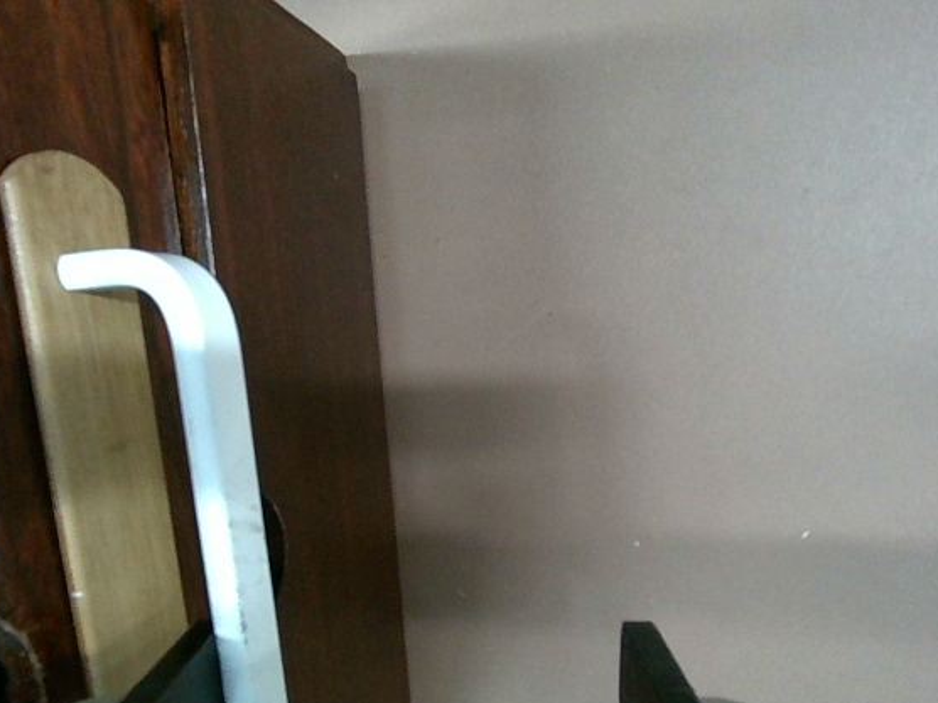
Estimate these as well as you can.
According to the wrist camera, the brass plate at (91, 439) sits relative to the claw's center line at 5.9 centimetres up.
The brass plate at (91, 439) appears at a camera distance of 13.7 centimetres.
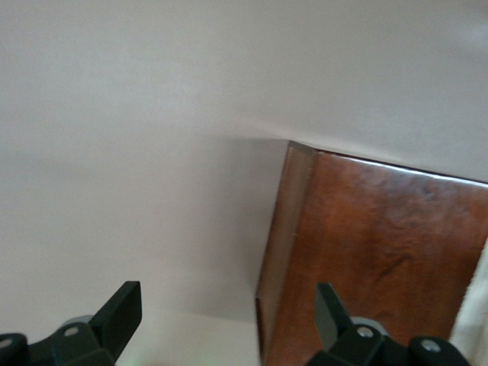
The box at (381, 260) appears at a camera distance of 39.5 centimetres.
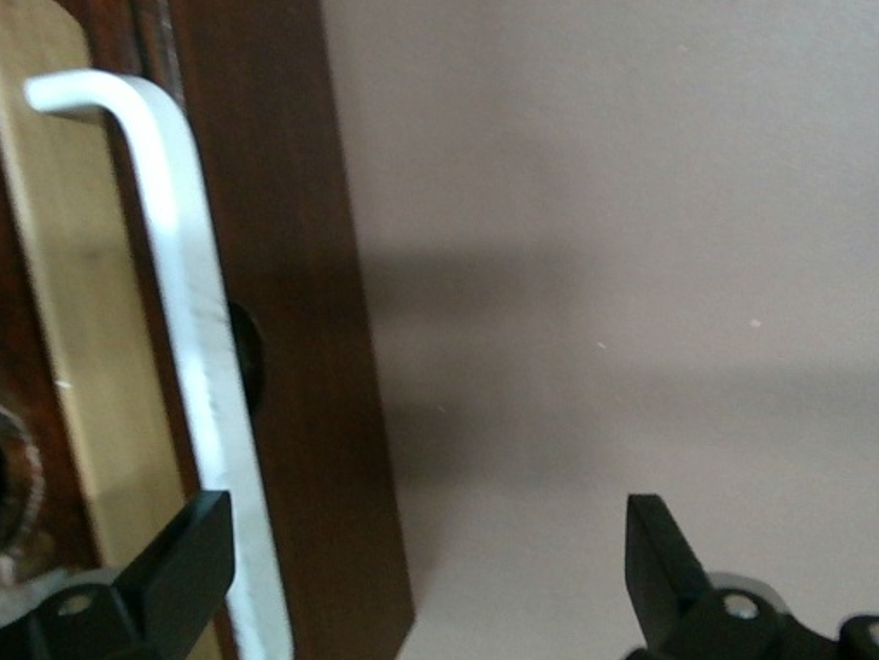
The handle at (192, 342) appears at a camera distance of 15.4 centimetres.
